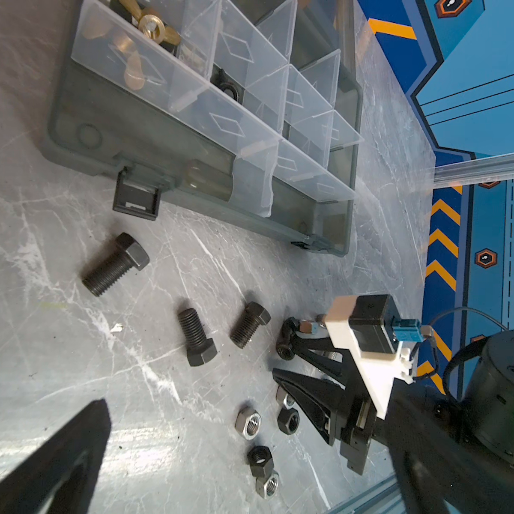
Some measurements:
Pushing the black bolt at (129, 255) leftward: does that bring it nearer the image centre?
No
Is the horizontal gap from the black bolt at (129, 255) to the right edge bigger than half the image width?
Yes
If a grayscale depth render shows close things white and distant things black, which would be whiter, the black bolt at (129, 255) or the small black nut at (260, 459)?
The black bolt
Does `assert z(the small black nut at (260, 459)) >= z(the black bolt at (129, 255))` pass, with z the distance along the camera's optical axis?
Yes
